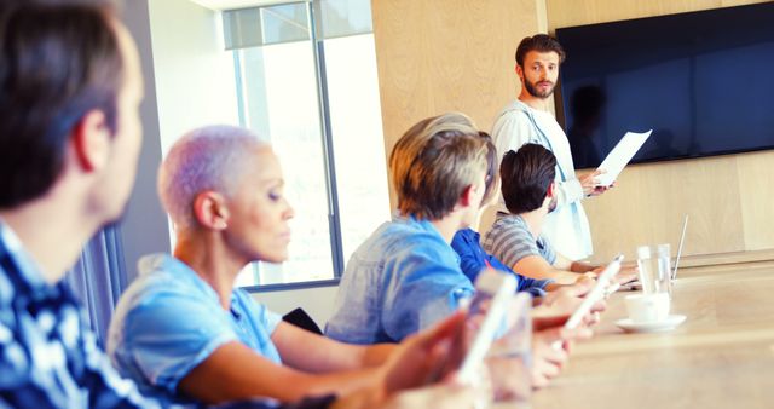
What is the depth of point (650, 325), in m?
2.238
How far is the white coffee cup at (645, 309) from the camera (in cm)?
229.1
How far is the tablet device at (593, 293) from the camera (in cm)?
178.2
